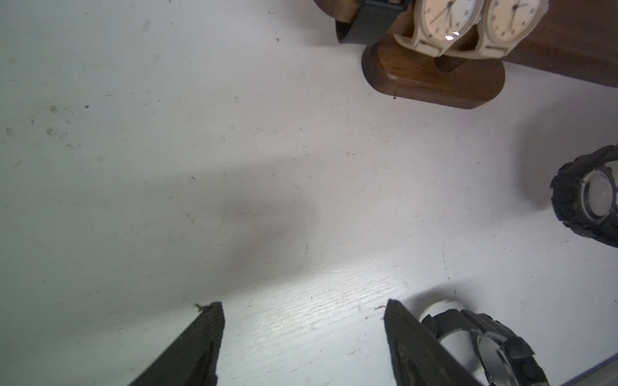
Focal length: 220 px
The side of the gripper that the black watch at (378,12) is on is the right.
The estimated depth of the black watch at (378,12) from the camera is 10.7 cm.
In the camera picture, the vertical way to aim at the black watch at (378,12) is up.
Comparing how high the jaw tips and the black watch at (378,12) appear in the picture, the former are lower.
